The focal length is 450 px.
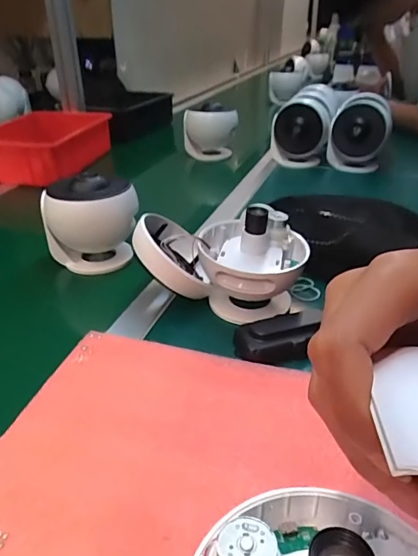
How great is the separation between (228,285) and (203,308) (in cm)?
5.9

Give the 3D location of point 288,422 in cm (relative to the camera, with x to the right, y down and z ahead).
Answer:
(6.2, 11.2, 35.0)

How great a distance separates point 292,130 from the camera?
0.948m

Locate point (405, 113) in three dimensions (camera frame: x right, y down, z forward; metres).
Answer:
(0.473, -0.397, 1.089)

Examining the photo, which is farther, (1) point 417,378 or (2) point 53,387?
(2) point 53,387

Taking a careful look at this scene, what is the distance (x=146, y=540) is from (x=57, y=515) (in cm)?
6.2

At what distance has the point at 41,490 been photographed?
30.7 centimetres

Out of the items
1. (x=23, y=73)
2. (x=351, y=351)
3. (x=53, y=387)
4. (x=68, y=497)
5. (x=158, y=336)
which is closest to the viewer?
(x=351, y=351)

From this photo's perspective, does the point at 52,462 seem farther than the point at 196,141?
No

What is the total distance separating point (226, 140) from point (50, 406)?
841 mm

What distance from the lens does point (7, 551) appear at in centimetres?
27.5

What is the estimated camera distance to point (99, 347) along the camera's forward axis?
43.2cm

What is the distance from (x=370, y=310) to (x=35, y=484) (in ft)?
0.905

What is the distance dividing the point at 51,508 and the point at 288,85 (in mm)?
1621

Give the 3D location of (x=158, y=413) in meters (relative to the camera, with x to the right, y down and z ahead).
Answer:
(-0.041, 0.111, 0.368)

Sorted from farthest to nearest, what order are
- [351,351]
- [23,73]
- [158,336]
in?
[23,73] → [158,336] → [351,351]

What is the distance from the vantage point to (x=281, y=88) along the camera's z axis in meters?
1.665

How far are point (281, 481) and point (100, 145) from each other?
898 mm

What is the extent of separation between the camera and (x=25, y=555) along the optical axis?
273mm

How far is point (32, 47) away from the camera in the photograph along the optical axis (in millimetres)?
1809

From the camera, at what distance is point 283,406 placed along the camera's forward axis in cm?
36.6

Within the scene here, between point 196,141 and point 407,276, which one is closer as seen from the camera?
point 407,276

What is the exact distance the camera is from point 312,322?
0.441 meters
